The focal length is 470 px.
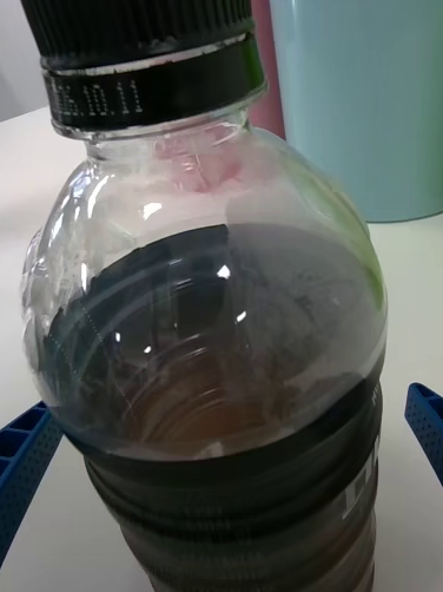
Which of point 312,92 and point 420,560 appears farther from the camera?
point 312,92

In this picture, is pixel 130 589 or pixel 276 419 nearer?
pixel 276 419

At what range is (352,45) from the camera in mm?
265

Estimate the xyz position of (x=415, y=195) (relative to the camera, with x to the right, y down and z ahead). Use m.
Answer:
(0.136, -0.071, 0.318)

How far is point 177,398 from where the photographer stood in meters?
0.069

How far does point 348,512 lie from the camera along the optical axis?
9.2cm

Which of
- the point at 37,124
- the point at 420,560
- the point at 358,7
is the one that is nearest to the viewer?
the point at 420,560

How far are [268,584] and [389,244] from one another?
0.259 metres

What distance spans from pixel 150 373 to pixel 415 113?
282 mm

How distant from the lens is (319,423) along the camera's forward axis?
0.240ft

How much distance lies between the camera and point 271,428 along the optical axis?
0.070 metres

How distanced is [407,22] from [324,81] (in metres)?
0.057

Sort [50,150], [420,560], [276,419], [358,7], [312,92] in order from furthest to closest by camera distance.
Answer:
[50,150] → [312,92] → [358,7] → [420,560] → [276,419]

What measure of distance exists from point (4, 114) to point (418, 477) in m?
1.483

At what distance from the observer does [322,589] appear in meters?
0.104

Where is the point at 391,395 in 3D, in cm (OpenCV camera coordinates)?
(7.9, 4.6, 21.4)

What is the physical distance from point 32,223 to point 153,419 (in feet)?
1.365

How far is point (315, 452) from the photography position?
7.4 centimetres

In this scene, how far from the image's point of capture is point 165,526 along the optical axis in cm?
8.2

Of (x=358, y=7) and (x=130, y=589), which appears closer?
(x=130, y=589)

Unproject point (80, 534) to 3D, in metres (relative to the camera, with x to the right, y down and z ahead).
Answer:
(-0.056, 0.094, 0.188)

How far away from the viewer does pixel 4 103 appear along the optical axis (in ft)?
4.244

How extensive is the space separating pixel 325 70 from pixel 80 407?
27.9cm
